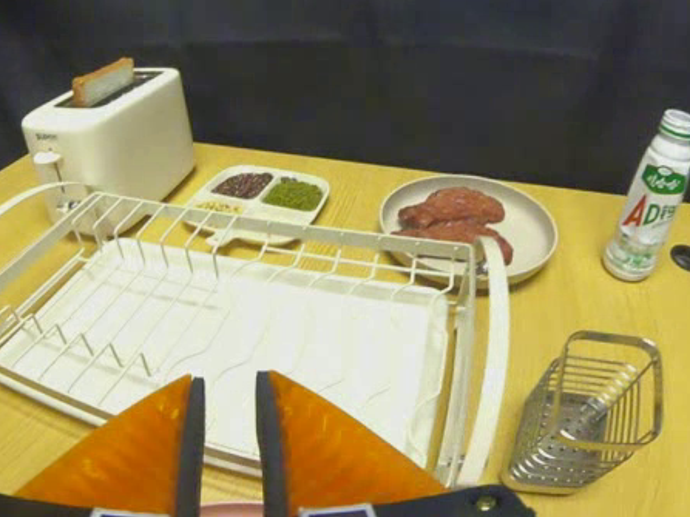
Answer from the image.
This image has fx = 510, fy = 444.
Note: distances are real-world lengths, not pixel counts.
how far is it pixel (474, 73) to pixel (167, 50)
About 0.480 m.
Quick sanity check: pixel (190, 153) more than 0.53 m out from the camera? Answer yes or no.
Yes.
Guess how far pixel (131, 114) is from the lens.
Roughly 0.515 m.
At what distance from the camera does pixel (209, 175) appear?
I'd say 0.698 m.
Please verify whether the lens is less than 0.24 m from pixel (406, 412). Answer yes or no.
No.
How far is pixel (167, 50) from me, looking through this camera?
Close to 0.706 m.
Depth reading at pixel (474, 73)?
0.628 m.
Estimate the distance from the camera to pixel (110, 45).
Close to 0.715 m.
